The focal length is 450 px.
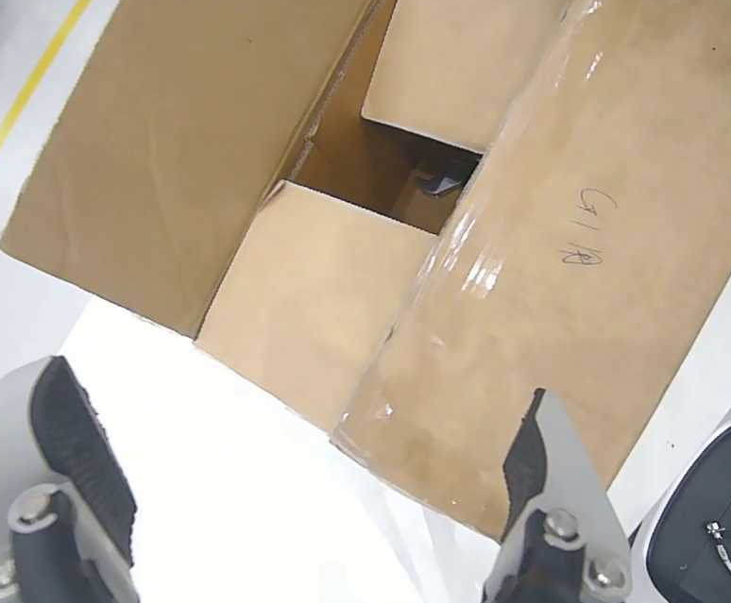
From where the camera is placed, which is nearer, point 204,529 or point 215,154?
point 215,154

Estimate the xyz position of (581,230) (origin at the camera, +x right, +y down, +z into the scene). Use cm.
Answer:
(9.6, -3.1, 22.1)

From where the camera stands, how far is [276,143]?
291 mm

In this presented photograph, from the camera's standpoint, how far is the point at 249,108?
0.279m

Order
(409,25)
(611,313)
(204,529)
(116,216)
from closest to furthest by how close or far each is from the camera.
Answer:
(611,313) < (116,216) < (409,25) < (204,529)

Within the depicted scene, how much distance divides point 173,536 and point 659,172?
48.5 cm

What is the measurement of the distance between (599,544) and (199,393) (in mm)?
438

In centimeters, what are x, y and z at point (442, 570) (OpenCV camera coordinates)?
(6.5, 21.8, 34.7)

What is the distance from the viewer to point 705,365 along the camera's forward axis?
1.124 ft

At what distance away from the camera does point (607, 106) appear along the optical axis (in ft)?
0.758

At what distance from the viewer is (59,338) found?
4.520 feet

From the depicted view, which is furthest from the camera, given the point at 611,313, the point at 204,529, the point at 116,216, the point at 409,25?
the point at 204,529

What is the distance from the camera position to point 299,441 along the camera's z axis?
0.413 m

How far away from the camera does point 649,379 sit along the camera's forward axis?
8.00 inches

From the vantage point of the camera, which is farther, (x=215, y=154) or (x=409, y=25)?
(x=409, y=25)

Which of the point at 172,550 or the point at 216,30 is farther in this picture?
the point at 172,550

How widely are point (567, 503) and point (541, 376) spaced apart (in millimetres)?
127

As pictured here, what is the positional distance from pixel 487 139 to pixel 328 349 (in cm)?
16.2

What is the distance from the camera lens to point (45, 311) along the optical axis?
4.703 ft

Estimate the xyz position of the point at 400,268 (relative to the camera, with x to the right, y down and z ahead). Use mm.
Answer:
(19, -17, 254)

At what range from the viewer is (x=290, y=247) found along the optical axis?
27.8cm

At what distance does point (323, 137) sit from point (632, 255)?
0.197 meters

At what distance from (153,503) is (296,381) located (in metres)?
0.309
